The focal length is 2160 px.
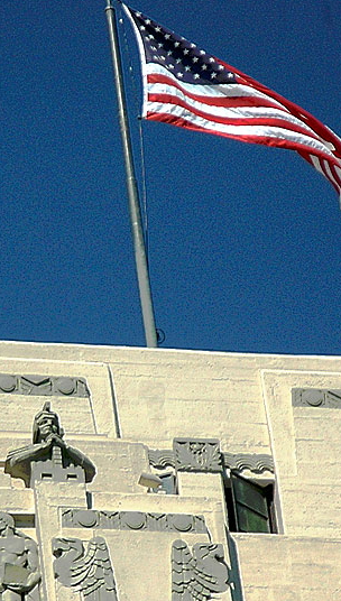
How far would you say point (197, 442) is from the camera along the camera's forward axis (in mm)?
34012

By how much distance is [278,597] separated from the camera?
106 feet

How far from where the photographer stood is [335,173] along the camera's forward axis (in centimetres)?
3930

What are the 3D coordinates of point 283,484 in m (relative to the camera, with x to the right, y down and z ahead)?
(1.82, 2.99, 34.88)

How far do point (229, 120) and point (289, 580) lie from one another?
386 inches

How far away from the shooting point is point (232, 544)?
33030mm

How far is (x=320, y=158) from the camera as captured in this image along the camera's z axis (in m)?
39.2

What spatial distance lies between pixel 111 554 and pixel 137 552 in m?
0.40

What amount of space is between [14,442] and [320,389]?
224 inches

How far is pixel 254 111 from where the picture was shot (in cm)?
3928

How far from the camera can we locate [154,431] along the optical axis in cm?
3561

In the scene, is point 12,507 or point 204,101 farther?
point 204,101

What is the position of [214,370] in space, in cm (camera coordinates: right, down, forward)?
(75, 119, 3665)

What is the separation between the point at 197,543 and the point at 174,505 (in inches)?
30.9

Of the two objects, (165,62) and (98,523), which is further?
(165,62)

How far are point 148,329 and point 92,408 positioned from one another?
9.20 ft

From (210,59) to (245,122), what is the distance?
4.91 ft

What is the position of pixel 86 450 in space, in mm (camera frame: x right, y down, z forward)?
(-1310, 2348, 33794)

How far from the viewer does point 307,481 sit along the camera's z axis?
3500cm

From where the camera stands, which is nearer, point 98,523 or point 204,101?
point 98,523

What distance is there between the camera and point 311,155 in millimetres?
39210
